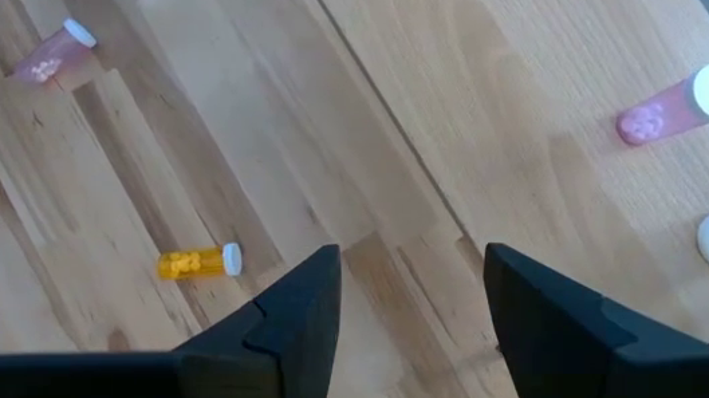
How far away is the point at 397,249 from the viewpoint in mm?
382

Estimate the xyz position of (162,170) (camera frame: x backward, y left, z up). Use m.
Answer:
(-0.390, 0.168, 0.025)

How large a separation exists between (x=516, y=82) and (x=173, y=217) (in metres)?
0.300

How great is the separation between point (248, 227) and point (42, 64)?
239mm

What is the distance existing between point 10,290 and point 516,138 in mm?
421

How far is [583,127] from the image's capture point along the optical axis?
0.238 meters

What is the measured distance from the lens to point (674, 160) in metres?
0.235

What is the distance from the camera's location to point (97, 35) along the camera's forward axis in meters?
0.403

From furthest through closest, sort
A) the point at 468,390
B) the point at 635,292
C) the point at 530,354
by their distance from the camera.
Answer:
the point at 468,390
the point at 635,292
the point at 530,354

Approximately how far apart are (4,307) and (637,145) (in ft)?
1.608

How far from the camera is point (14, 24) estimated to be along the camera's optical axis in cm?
40.4

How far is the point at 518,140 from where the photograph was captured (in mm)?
239

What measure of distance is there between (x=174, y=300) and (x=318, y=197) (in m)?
0.149

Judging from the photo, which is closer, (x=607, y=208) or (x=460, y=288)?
(x=607, y=208)

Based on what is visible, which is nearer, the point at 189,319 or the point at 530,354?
the point at 530,354

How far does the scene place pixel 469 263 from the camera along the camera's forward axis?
381 mm

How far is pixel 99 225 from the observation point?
0.386m

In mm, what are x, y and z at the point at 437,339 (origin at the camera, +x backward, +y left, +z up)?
(-375, -72, -122)

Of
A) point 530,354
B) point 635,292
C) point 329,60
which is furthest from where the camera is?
point 329,60

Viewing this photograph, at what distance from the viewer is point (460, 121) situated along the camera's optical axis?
0.240m

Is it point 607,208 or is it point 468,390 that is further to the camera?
point 468,390

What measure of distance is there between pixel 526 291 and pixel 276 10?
1.284 ft

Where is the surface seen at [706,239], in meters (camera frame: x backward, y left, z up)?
(-0.222, -0.191, -0.022)
